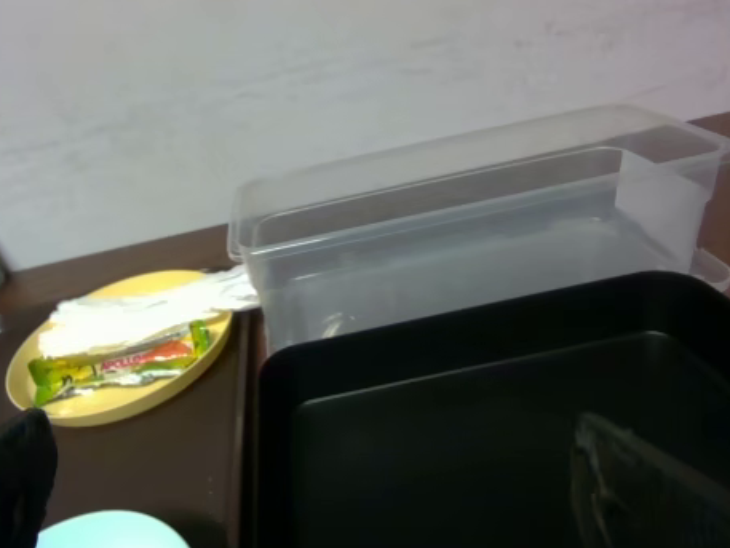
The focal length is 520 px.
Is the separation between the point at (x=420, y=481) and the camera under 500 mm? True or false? True.
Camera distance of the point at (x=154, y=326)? Roughly 404 mm from the viewpoint.
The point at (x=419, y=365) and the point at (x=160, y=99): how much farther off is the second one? 185 mm farther.
